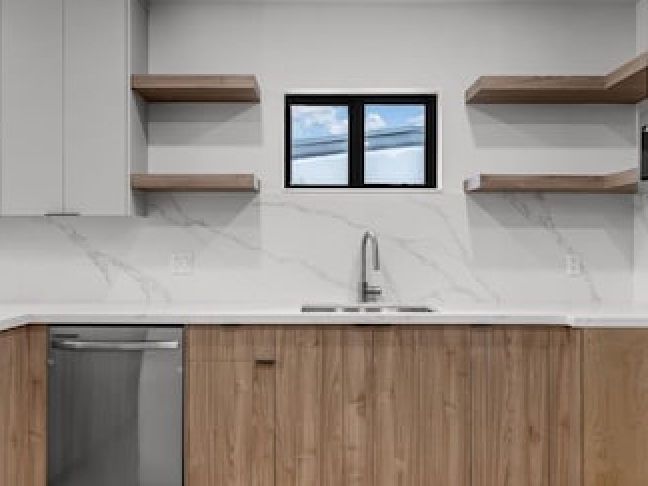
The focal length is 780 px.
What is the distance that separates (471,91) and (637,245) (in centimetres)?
111

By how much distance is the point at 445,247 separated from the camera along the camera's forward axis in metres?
3.87

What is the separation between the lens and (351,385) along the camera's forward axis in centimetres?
322

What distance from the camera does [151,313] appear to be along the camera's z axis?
10.7 feet

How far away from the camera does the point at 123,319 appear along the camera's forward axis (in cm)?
324

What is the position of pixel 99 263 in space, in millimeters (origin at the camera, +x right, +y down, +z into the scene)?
(-1112, 99, 3852)

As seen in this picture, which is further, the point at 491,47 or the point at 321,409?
the point at 491,47

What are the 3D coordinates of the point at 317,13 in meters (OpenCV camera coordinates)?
(-0.04, -1.14, 3.86)

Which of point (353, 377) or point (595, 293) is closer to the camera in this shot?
point (353, 377)

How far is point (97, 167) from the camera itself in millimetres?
3529

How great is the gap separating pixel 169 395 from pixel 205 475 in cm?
36

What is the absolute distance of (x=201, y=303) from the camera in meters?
3.83

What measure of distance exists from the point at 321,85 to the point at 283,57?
23cm

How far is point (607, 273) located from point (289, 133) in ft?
5.63

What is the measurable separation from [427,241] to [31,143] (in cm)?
192

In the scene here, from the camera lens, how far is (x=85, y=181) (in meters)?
3.53

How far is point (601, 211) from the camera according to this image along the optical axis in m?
3.87

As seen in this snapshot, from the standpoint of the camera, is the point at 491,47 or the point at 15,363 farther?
the point at 491,47

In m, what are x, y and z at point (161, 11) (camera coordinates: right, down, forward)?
(-0.81, -1.15, 3.86)

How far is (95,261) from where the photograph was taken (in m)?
3.85

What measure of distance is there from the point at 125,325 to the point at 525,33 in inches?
93.1
